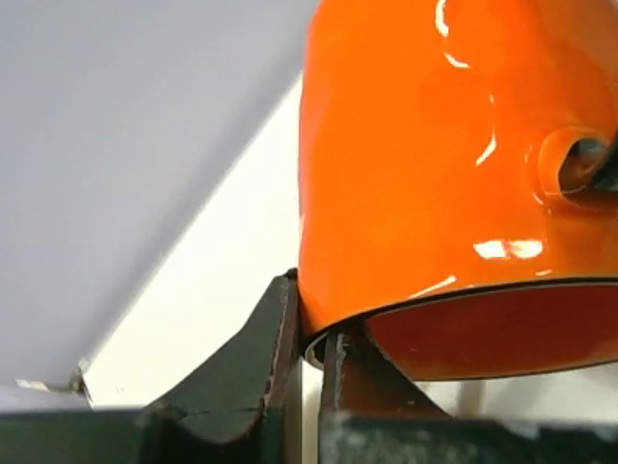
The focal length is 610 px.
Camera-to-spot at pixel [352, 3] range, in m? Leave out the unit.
0.124
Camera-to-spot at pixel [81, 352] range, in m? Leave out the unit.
0.759
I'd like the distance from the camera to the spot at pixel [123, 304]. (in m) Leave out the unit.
0.742
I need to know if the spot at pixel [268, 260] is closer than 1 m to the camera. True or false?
True.
